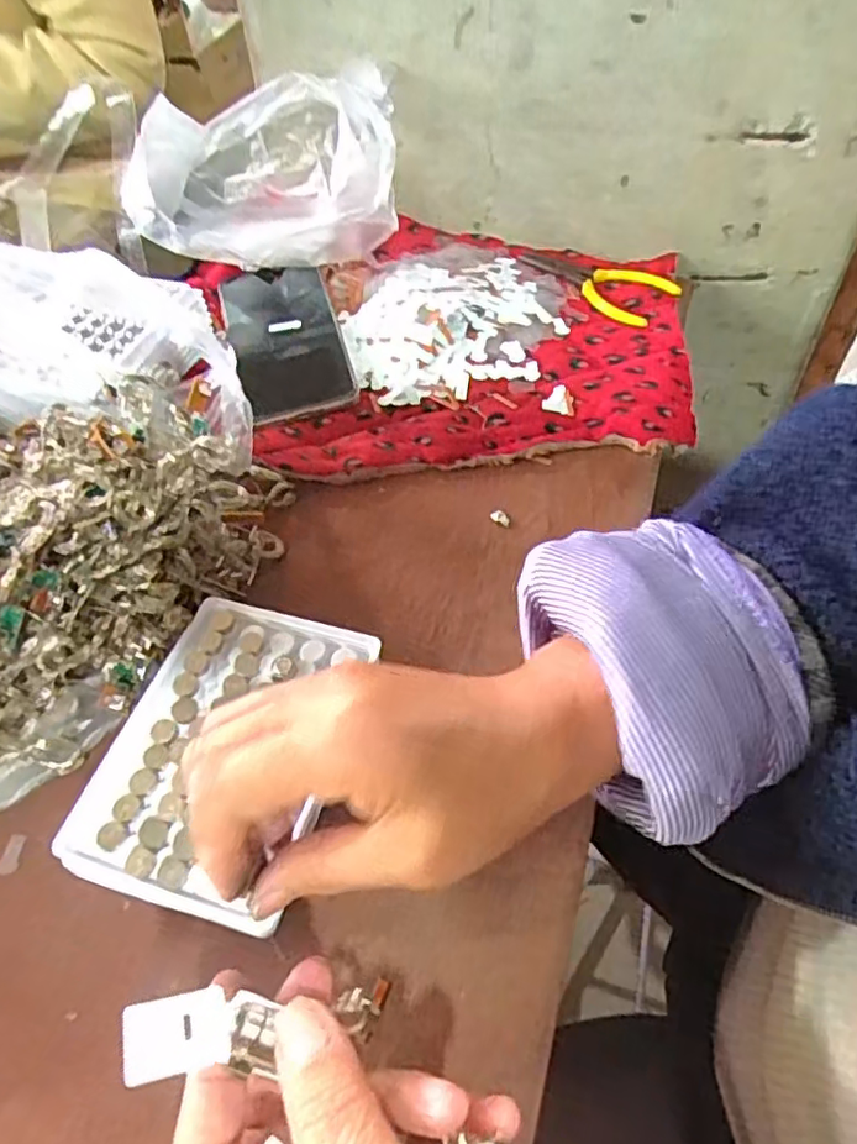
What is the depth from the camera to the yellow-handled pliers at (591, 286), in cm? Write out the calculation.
Edge pixels: (520, 261), (682, 287)
Real span across the view ≈ 12.2 cm
Apparent span = √((682 - 520)² + (287 - 261)²) = 164 px
Focal length ≈ 740 px
Distance from the camera = focal length × real span / apparent span = 740 × 12.2 / 164 = 55.0 cm
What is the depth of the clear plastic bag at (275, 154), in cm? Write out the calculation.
Edge pixels: (124, 173), (394, 173)
Real span across the view ≈ 20.0 cm
Apparent span = 394 - 124 = 270 px
Distance from the camera = focal length × real span / apparent span = 740 × 20.0 / 270 = 54.8 cm
